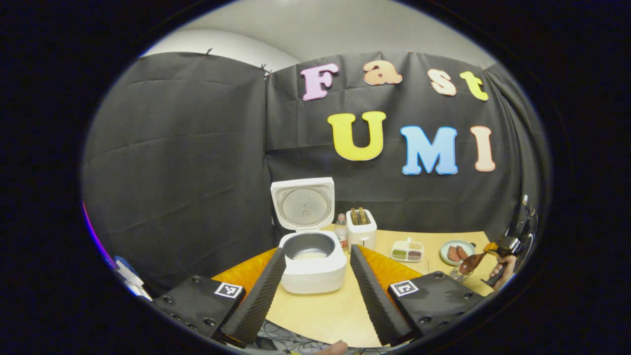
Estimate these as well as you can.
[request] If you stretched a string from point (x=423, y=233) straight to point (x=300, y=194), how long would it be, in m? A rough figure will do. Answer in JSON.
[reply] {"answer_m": 0.75}
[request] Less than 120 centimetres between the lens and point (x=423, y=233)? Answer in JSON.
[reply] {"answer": true}
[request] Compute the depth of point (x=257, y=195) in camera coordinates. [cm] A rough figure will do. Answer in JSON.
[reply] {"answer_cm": 114}
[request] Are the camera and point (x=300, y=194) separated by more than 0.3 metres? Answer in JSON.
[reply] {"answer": true}
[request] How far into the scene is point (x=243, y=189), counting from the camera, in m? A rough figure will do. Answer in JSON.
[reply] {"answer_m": 1.03}
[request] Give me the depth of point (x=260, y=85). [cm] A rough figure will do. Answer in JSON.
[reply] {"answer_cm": 108}
